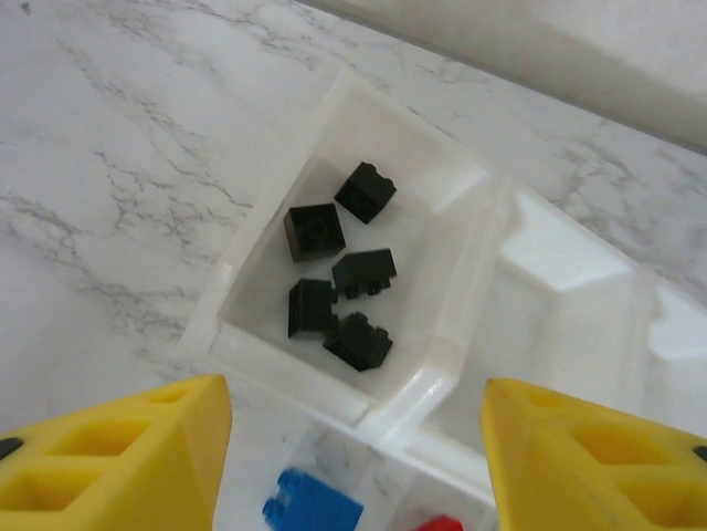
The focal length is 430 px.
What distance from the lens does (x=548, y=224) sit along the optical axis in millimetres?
285

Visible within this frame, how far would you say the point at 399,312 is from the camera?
28.4cm

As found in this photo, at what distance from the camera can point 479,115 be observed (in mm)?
402

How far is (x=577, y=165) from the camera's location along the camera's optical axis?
43.1 cm

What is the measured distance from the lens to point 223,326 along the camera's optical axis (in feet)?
0.719

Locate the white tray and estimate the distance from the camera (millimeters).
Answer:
(275, 361), 225 millimeters

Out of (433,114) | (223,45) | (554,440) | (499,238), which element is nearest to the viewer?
(554,440)

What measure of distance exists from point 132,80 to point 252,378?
218mm

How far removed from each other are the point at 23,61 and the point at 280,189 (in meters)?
0.199

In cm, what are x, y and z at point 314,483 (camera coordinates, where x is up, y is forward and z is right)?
(-11.5, 22.6, -2.0)

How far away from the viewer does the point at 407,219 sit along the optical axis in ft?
1.071

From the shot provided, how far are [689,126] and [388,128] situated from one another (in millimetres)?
459

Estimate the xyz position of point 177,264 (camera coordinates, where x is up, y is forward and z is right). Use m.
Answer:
(-0.001, 0.265, -0.107)

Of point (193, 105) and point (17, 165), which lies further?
point (193, 105)

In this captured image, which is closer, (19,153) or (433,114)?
(19,153)

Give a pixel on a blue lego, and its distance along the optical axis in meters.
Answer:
(312, 503), 0.222 meters

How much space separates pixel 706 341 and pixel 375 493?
27.1cm

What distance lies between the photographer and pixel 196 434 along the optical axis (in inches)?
3.05

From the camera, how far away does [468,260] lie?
0.806ft
